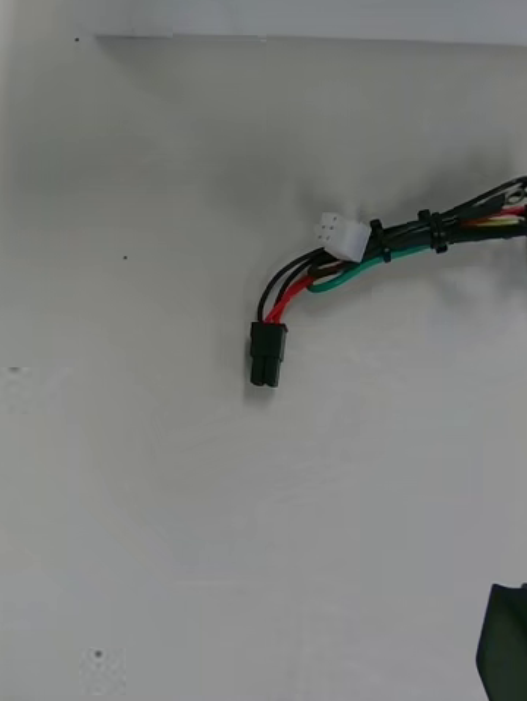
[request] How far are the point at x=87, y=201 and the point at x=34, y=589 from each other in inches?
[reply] 6.6 in
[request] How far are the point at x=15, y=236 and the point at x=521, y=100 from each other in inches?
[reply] 9.4 in
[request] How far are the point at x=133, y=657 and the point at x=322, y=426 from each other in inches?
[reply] 4.8 in
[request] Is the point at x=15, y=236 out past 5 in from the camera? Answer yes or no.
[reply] yes
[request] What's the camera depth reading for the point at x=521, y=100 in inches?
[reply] 10.3 in
